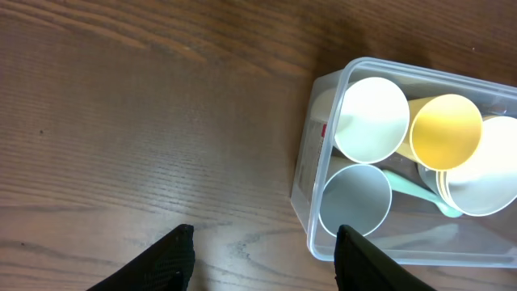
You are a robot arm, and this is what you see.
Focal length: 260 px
How far does the TCP still need to travel forward to reach the level of the yellow cup at (x=440, y=144)? Answer: approximately 17.8 cm
How far would my fingertips travel in a straight line to get to the pale green spoon? Answer: approximately 31.8 cm
Camera distance of the white cup at (x=356, y=200)? Answer: approximately 28.7 cm
